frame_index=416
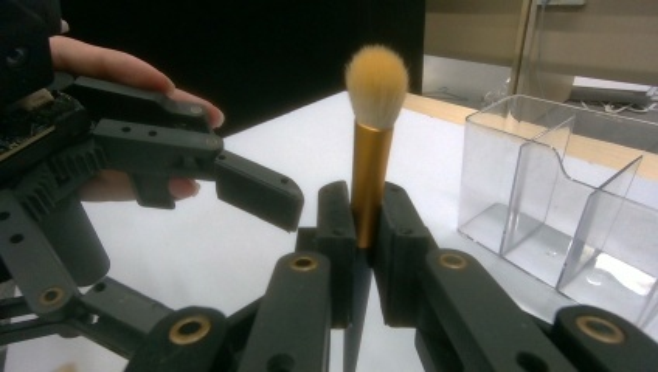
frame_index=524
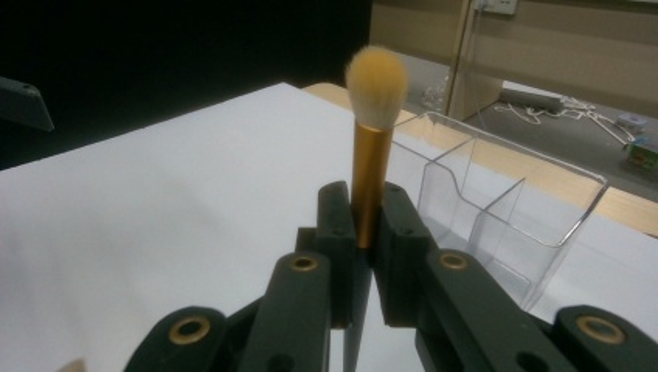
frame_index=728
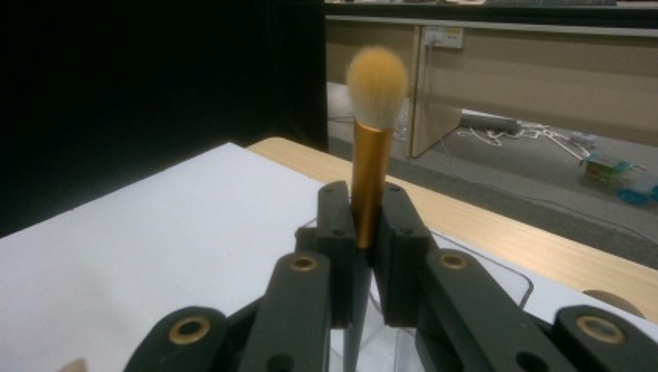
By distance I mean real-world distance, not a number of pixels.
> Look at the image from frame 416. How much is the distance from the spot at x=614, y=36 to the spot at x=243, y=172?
Straight line: 162.4 cm.
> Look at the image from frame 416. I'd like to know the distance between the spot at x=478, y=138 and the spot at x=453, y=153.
Estimated: 17.3 cm.
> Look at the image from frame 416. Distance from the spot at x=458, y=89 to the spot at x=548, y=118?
Roughly 220.3 cm in a straight line.
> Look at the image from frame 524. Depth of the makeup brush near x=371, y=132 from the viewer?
The depth is 8.0 cm.
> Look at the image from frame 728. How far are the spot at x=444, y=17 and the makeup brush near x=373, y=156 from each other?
Estimated: 115.3 cm.
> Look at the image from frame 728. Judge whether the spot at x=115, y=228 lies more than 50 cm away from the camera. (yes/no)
No
